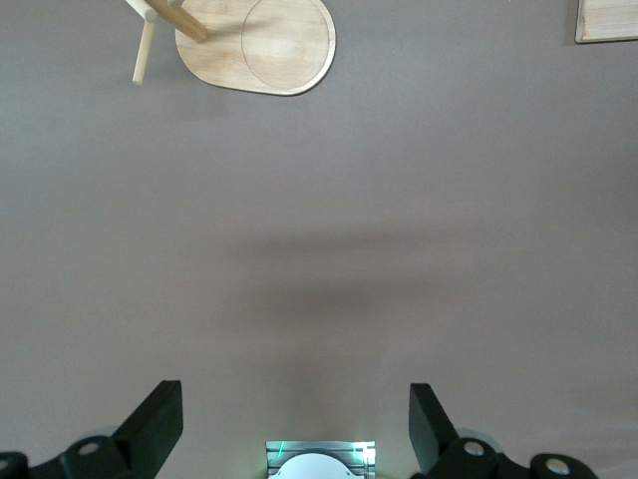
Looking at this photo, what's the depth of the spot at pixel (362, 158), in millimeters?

560 mm

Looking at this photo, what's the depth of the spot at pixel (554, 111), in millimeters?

528 mm

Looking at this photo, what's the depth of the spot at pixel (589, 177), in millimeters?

546 mm

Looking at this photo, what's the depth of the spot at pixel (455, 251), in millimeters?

586 mm

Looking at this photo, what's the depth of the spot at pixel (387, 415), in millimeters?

667 mm

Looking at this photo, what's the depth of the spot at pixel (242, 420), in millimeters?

689 mm

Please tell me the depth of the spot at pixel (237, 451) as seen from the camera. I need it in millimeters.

708 mm

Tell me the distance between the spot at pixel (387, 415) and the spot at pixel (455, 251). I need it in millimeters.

310 mm

